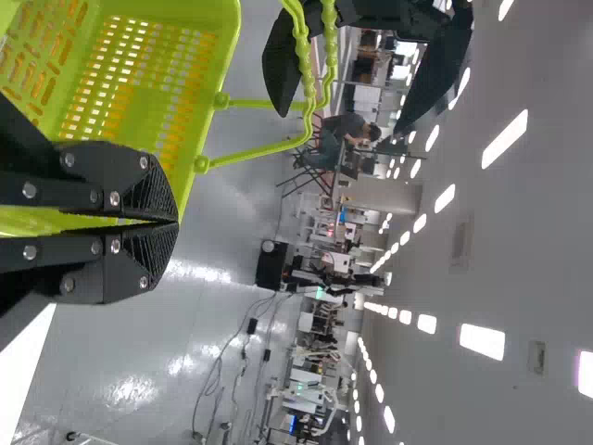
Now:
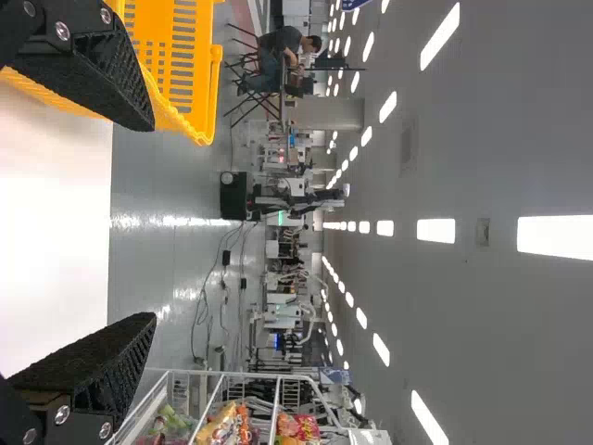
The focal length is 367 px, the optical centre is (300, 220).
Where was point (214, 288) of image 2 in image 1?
[232, 357]
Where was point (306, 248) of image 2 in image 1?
[342, 327]
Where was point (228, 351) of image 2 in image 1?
[234, 429]
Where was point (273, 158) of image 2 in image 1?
[322, 231]
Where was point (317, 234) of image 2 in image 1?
[357, 312]
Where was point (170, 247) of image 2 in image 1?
[193, 309]
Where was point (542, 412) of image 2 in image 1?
out of view
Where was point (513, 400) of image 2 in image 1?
out of view
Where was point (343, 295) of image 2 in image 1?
[373, 386]
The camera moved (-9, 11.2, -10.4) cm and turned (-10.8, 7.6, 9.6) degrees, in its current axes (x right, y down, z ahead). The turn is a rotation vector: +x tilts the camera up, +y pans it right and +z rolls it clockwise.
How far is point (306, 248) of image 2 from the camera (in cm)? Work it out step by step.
Match in image 1: (342, 327)
Lens distortion: small
Corrected for the turn = (342, 327) rotated by (10.8, -7.6, -9.6) degrees = (303, 251)
Parallax in x = 303 − 306 = -3 px, too small to triangulate
Estimated depth ≈ 946.7 cm
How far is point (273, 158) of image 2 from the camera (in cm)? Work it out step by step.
Match in image 1: (322, 231)
Lens distortion: small
Corrected for the turn = (322, 231) rotated by (10.8, -7.6, -9.6) degrees = (269, 162)
Parallax in x = 269 − 273 = -4 px, too small to triangulate
Estimated depth ≈ 775.6 cm
